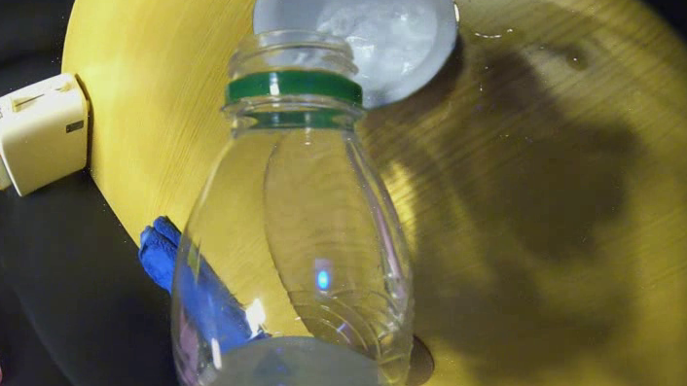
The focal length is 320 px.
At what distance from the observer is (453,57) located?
0.12 m

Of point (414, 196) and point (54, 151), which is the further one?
point (54, 151)

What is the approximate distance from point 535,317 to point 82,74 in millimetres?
609

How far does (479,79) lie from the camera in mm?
119

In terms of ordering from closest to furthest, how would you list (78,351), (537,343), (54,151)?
(537,343) < (78,351) < (54,151)

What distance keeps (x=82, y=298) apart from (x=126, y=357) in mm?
126

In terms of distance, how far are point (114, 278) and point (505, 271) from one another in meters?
0.51

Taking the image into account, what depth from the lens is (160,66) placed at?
0.22m

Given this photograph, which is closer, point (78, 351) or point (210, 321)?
point (210, 321)

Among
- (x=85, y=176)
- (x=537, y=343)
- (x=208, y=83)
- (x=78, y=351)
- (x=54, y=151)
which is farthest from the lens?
(x=85, y=176)

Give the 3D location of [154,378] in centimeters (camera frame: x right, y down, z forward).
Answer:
(-25.9, 29.0, 30.0)

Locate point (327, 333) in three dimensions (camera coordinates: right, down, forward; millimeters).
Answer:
(-3, 36, 65)

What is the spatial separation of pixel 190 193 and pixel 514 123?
27.6cm

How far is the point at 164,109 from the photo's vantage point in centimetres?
24.4

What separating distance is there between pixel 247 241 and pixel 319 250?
1.6 centimetres

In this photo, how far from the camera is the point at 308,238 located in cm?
6.7

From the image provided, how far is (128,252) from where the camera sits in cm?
42.0

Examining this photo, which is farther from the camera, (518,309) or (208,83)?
(208,83)

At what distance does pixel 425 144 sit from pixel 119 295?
475 millimetres

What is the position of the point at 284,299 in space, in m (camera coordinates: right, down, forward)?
(-0.013, 0.027, 0.064)

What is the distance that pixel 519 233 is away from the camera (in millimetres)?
137

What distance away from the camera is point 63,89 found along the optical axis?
1.026 feet

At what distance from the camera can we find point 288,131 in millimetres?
77
